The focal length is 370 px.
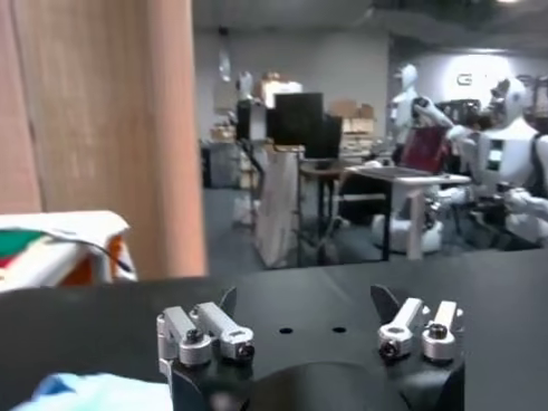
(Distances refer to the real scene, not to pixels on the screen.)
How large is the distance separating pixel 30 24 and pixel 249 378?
180.9 cm

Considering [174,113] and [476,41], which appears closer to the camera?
[174,113]

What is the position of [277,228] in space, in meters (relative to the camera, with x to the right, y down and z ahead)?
(0.028, 0.165, 2.656)

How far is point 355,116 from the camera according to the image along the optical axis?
6254 mm

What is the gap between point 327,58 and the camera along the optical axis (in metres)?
6.123

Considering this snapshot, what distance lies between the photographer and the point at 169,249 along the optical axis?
6.283 ft

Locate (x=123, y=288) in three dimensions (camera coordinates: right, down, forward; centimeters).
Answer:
(-23.3, 12.9, 57.7)

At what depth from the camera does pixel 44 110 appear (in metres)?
1.547

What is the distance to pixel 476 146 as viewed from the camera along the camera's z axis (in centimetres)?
198.2

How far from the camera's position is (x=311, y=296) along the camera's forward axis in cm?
53.4

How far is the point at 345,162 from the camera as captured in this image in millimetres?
2795

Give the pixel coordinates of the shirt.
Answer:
[89,393]

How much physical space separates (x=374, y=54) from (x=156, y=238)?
211.63 inches

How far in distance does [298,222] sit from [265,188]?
74.5 centimetres

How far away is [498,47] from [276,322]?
667.0 cm

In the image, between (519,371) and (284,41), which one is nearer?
(519,371)

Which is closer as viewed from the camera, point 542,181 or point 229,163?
point 542,181

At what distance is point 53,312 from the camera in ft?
1.673
